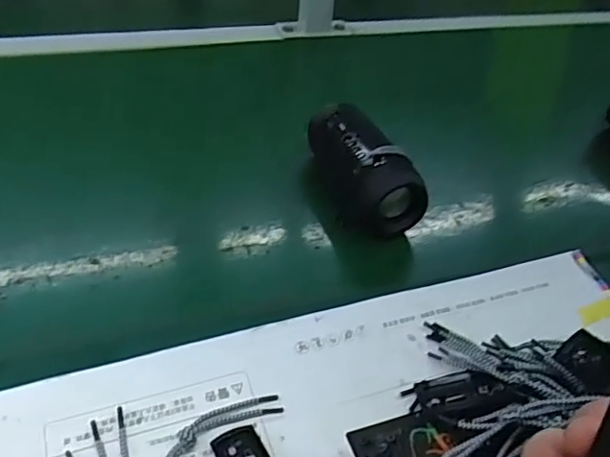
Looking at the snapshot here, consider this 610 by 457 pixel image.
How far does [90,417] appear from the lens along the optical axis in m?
0.37

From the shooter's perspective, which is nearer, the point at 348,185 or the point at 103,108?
the point at 348,185

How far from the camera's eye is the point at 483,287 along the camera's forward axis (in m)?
0.49

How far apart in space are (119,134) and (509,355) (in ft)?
2.07

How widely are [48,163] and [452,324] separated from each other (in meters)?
0.64

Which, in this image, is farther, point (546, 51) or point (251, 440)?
point (546, 51)

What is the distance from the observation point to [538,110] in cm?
117.1

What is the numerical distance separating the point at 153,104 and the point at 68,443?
0.57m

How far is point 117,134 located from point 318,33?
32.3 cm

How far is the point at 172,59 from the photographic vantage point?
84.1 cm

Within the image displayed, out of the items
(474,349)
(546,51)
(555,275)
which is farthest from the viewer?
(546,51)

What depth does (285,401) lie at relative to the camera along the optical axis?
0.39 meters

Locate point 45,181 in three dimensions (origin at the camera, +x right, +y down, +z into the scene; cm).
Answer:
(-37.2, -6.7, 84.0)

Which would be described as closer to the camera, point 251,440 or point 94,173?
point 251,440

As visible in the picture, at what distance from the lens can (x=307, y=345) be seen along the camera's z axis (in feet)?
1.41

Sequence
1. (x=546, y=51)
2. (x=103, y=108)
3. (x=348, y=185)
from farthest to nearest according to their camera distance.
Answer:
(x=546, y=51) > (x=103, y=108) > (x=348, y=185)

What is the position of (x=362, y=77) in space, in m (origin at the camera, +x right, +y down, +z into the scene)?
(0.099, -0.260, 1.008)

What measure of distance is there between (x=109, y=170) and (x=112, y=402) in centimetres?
52.6

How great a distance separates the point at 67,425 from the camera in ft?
1.21

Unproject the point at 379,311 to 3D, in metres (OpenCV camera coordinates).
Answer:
(0.058, 0.065, 0.456)

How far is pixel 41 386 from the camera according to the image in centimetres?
38.2

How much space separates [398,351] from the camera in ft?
1.42

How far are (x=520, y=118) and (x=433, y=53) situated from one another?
26.6 cm
